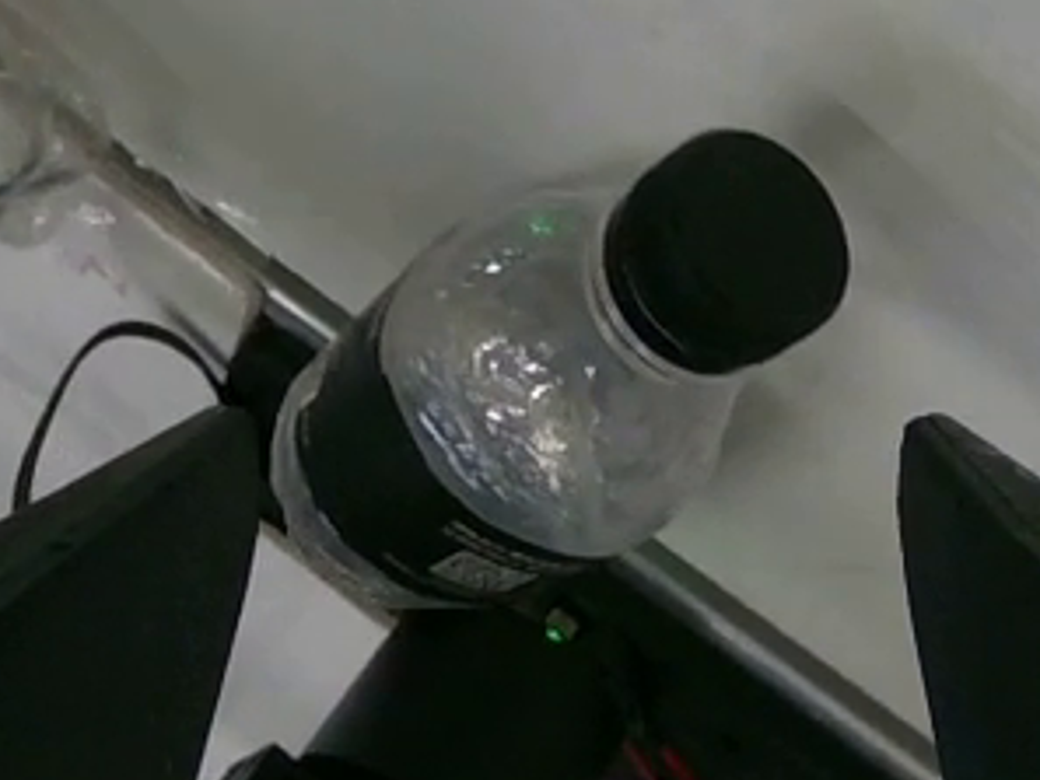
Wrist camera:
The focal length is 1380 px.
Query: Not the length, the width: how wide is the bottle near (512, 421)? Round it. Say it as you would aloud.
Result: six centimetres
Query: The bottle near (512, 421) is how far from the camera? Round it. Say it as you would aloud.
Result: twenty-one centimetres
